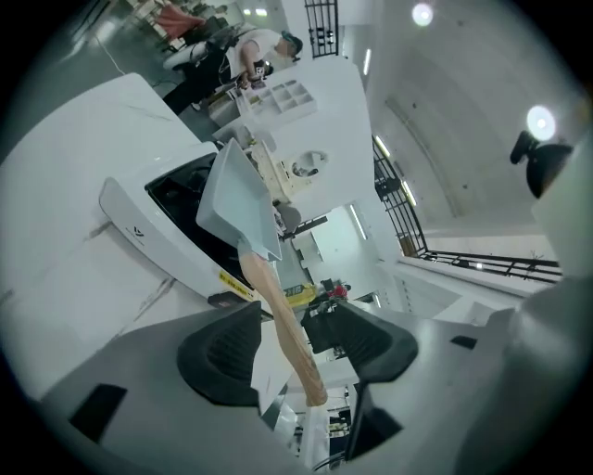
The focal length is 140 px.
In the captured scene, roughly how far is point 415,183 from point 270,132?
6248 millimetres

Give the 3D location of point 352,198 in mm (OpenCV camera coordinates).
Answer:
(840, -586, 2076)

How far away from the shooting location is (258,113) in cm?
202.3

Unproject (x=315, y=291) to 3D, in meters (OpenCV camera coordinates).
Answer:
(0.046, 0.156, 0.375)

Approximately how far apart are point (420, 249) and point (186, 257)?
15.252 feet

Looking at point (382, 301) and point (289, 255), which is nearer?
point (289, 255)

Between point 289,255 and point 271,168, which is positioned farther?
point 289,255

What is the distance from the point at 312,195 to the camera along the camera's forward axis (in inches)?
83.62

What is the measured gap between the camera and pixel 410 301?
3.05 m

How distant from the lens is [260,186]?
30.7 centimetres

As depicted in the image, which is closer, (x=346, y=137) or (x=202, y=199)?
(x=202, y=199)

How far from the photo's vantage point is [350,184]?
80.96 inches

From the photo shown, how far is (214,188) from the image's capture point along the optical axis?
0.437 ft

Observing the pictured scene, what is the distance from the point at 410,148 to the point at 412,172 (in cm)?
100.7

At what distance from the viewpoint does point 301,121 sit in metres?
2.11

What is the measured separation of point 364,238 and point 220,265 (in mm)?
4753

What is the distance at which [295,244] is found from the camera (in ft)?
15.20

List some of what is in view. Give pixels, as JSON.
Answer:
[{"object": "handle", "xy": [283, 320]}]
